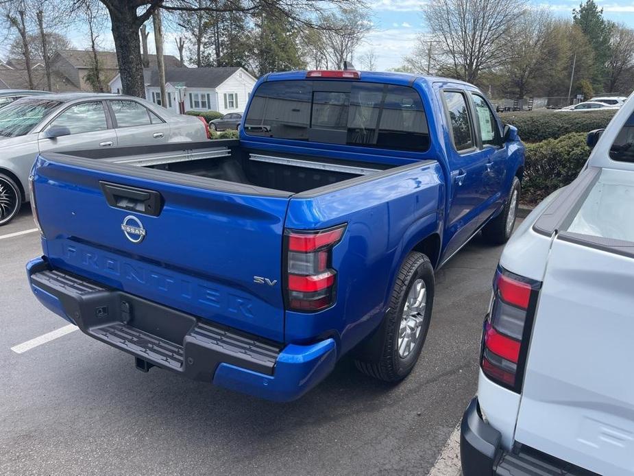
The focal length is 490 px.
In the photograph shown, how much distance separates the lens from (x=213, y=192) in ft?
7.23

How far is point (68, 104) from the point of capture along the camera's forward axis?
24.5 ft

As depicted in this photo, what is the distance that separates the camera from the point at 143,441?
2.73m

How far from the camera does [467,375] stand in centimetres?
338

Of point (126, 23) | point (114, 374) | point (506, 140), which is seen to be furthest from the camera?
point (126, 23)

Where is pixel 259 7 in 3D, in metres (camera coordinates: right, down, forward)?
(-1.74, -6.96, 14.81)

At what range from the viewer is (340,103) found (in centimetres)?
402

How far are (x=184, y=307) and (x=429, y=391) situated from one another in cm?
170

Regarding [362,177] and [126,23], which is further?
[126,23]

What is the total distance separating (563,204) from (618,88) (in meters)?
86.9

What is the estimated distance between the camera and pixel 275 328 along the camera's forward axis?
225 cm

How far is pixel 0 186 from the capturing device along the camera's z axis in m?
6.96

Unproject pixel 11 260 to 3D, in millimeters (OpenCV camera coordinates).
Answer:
(-3541, 258, 5668)

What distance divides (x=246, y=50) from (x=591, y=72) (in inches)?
1757

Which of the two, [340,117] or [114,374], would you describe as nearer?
[114,374]

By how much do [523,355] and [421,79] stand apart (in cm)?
266

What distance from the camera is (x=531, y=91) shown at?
5603 centimetres

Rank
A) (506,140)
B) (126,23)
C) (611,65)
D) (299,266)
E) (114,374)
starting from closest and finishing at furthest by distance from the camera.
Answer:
(299,266)
(114,374)
(506,140)
(126,23)
(611,65)

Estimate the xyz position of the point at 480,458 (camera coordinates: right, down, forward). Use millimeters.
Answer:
(565, 760, 1688)

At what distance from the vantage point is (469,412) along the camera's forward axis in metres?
1.85

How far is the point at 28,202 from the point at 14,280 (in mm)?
3495

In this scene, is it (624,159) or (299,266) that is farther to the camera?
(624,159)

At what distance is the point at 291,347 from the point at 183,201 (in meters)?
0.85
